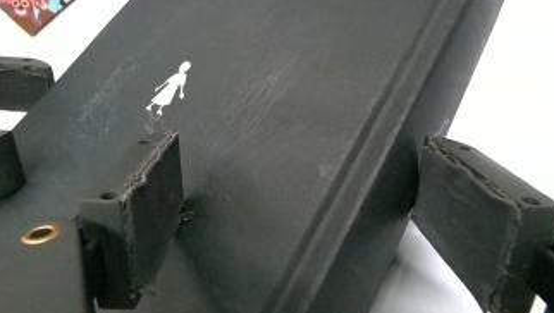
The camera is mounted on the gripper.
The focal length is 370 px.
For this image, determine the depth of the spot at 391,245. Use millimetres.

94 mm.

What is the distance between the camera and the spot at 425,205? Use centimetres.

9.3 cm.

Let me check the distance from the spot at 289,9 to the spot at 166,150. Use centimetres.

7.4 cm.

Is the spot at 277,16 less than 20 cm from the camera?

Yes.

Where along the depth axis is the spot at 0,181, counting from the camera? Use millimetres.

132 mm.

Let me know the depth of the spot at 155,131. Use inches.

4.8 in.

